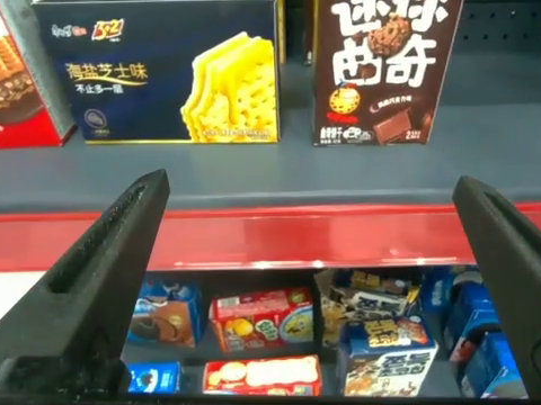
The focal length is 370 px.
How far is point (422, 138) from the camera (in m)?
0.282
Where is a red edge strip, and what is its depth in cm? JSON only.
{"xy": [320, 235], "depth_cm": 23.7}
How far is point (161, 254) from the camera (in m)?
0.241
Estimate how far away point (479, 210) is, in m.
0.108
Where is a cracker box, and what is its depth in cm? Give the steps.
Position in the image: (165, 62)
Opposite edges: (56, 71), (276, 71)
Apparent span = 276 - 56 = 220 px
True span ~ 15.8 cm
Distance from the camera = focal length * true span / apparent span = 370 * 15.8 / 220 = 26.6 cm
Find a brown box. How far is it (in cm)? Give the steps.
Position in the image: (386, 41)
Opposite edges: (315, 72), (444, 72)
Apparent span = 444 - 315 = 129 px
True span ~ 8.8 cm
Distance from the camera = focal length * true span / apparent span = 370 * 8.8 / 129 = 25.2 cm
